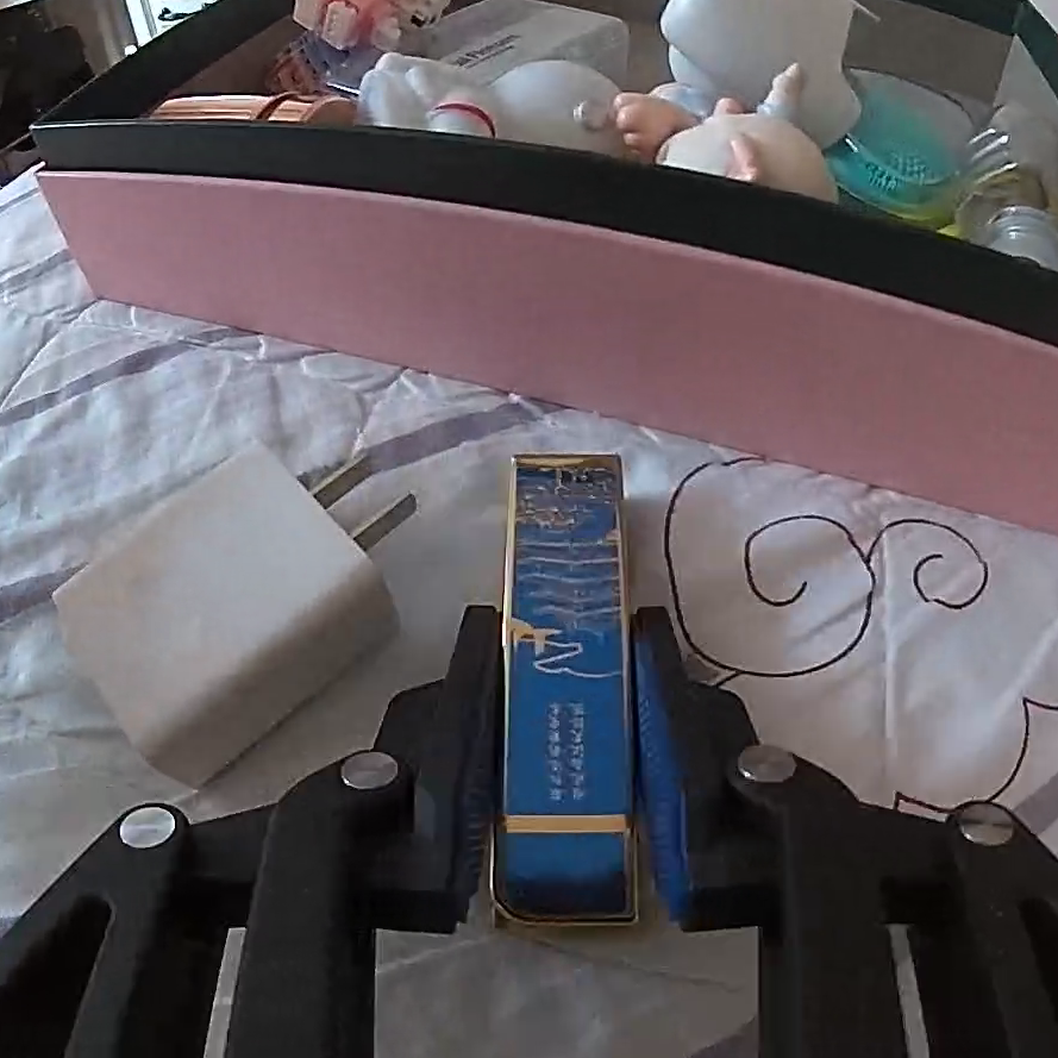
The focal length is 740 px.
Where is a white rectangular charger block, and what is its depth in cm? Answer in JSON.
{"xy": [239, 598], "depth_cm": 10.1}
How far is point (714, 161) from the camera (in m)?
0.123
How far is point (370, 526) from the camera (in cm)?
13.2
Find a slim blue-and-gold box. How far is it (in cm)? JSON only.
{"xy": [563, 833], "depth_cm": 8.7}
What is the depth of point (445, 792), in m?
0.076
